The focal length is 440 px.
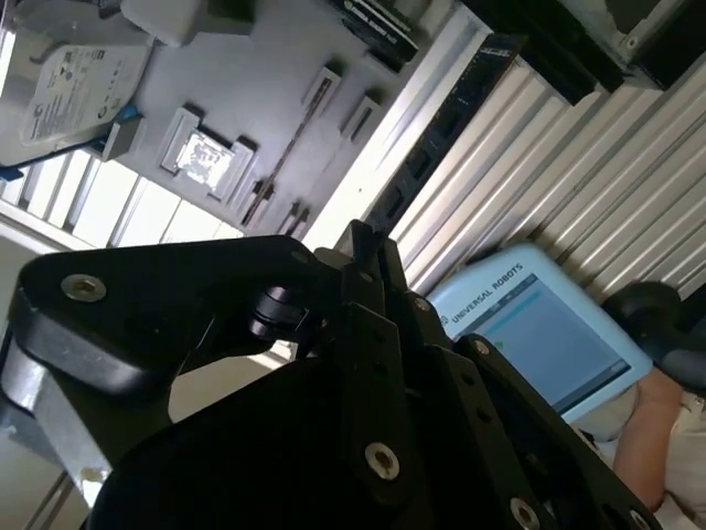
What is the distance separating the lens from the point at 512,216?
391mm

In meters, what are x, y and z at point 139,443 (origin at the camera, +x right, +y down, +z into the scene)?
(-0.030, 0.025, 0.060)

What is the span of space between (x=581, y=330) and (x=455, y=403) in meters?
0.389

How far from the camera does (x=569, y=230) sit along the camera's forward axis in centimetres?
39.7

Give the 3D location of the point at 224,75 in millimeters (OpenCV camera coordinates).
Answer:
(-97, -143, 330)

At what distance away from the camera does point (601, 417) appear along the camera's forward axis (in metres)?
0.897

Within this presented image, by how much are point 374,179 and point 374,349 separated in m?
0.303

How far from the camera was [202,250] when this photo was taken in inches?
3.77

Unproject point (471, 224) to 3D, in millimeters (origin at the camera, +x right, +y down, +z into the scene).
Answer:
(108, -36, 395)

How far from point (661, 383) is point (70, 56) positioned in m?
1.022

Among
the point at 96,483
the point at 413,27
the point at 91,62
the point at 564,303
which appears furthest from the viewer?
the point at 564,303

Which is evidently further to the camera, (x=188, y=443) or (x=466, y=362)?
(x=466, y=362)

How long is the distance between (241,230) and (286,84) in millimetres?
131

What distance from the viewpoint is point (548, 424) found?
0.091m

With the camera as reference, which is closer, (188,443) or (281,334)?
(188,443)

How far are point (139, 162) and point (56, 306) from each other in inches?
13.19

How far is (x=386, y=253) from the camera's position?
143mm

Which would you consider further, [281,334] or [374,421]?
[281,334]

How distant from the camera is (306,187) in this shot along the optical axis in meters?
0.370

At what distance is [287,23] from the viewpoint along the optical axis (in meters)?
0.313

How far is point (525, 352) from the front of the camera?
0.427 m

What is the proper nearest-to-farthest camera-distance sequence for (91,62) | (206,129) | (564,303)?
(91,62), (206,129), (564,303)

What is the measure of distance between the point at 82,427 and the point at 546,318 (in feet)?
1.346
